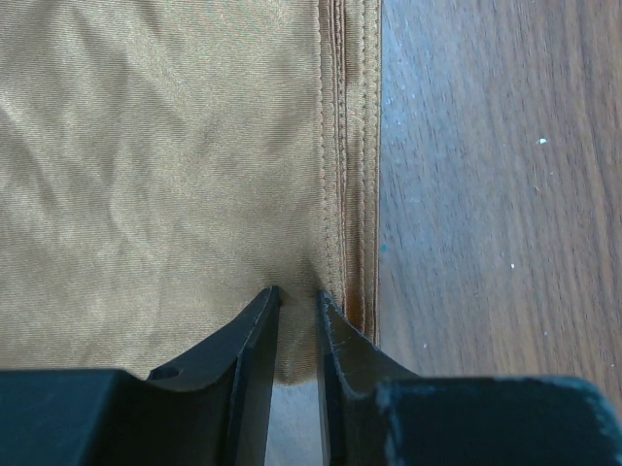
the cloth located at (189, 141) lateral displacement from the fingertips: Left by 38 millimetres.
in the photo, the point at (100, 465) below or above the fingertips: Below.
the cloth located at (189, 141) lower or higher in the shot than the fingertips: Higher.
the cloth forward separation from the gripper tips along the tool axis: 37 millimetres.
